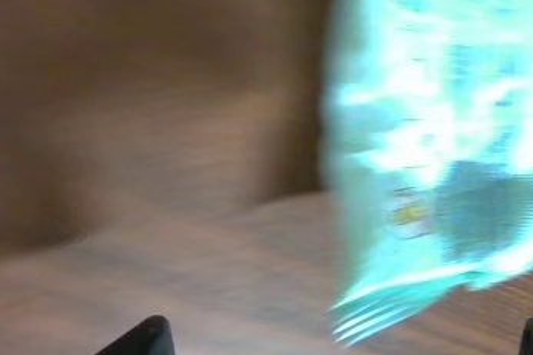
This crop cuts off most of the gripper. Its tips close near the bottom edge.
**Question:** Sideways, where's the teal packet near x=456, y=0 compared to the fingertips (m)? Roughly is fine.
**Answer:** Around 0.03 meters to the right.

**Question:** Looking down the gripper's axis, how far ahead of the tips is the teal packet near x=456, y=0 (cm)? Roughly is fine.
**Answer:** Roughly 8 centimeters ahead of the tips.

